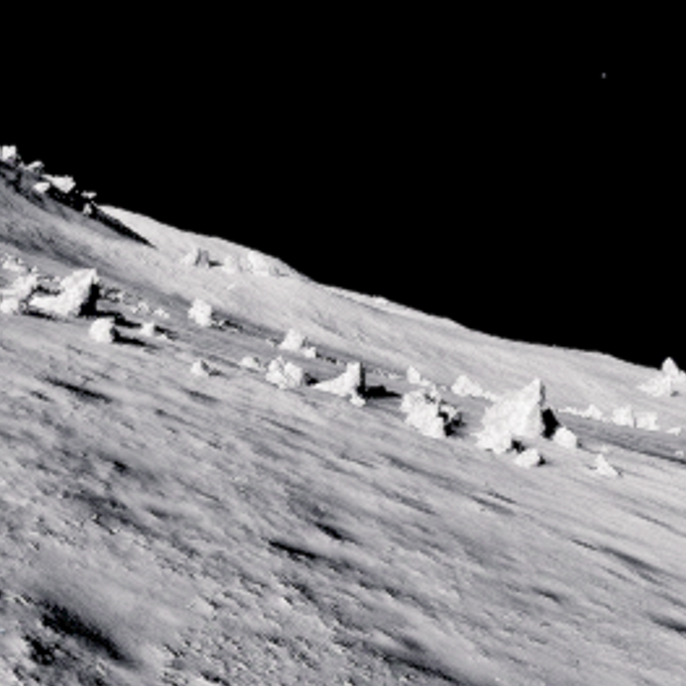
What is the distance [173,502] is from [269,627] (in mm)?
2778

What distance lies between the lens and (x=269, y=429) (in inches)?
563

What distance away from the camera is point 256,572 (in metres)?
7.24

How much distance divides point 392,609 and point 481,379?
2895 inches

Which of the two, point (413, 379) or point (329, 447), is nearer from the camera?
point (329, 447)

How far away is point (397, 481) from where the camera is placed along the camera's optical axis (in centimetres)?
1257

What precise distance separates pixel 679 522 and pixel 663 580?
14.0ft

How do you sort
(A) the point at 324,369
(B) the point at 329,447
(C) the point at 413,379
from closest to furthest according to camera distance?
(B) the point at 329,447 < (A) the point at 324,369 < (C) the point at 413,379

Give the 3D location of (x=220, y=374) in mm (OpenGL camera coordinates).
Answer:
(-3024, -805, -20200)

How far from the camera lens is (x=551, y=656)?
23.7ft

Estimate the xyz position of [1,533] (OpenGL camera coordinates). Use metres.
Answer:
(-2.72, -1.52, -6.51)

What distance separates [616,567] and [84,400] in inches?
312

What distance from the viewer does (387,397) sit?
905 inches

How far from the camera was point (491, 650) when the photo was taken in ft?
22.8

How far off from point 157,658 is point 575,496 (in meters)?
10.9

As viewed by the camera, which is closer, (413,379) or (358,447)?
(358,447)

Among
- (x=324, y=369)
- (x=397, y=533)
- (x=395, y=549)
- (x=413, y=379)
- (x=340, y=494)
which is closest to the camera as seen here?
(x=395, y=549)

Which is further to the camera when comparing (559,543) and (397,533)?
(559,543)

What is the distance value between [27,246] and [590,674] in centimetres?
6509

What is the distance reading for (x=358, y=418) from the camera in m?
18.0

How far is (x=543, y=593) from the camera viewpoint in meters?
8.91

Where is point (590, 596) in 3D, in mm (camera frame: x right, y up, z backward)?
(2674, -2773, -9248)

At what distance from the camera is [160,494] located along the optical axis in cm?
878
